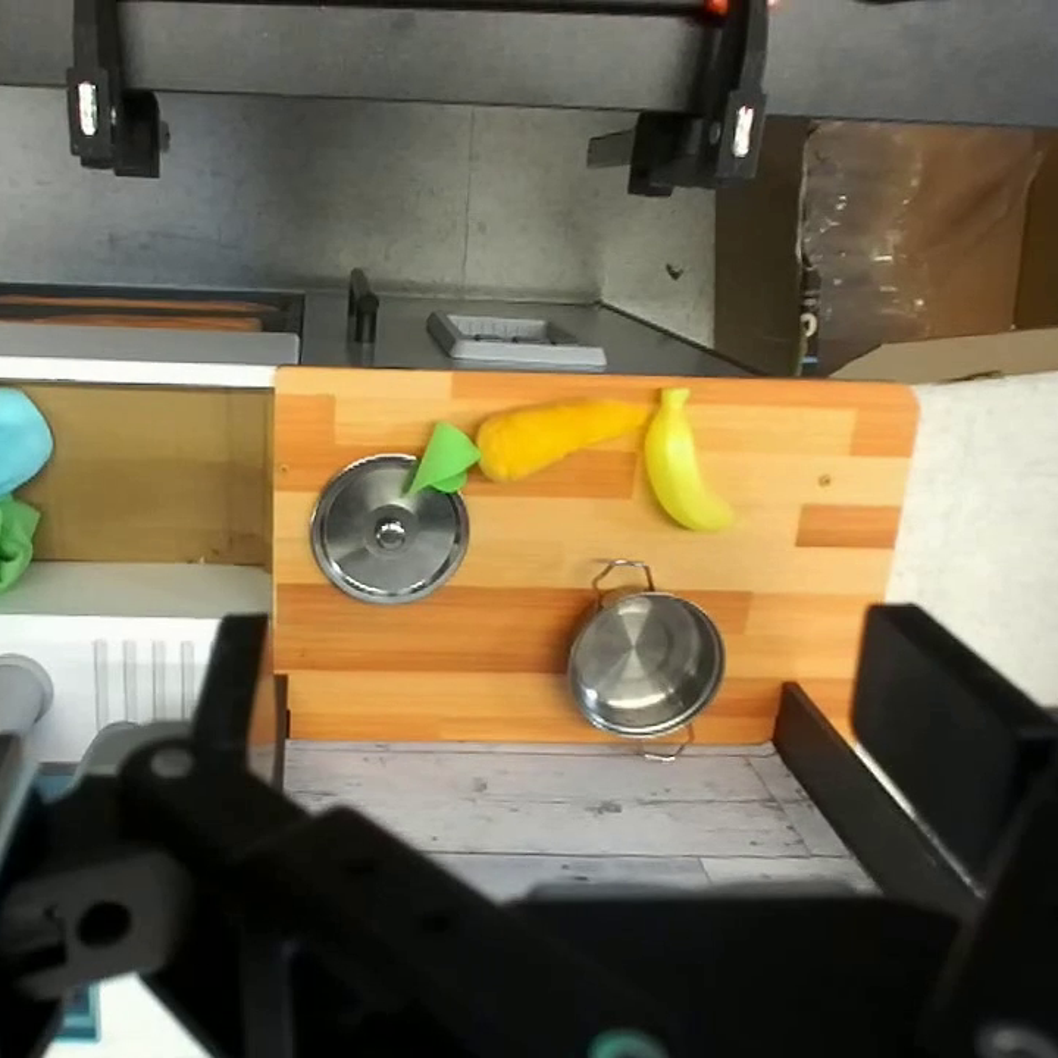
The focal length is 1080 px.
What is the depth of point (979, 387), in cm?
124.2
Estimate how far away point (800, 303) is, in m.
0.86
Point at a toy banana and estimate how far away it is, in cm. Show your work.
Position in the image: (679, 466)
Edges: (657, 407), (702, 531)
Span in the image = √((702 − 657)² + (531 − 407)²) = 132 px
Real span ≈ 8.0 cm
Depth = focal length × real span / span in the image = 1080 × 8.0 / 132 = 65.5 cm
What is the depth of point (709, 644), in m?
0.68
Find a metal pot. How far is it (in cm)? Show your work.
Position in the image: (645, 666)
Edges: (567, 664), (723, 664)
Span in the image = 723 − 567 = 156 px
Real span ≈ 9.8 cm
Depth = focal length × real span / span in the image = 1080 × 9.8 / 156 = 67.8 cm
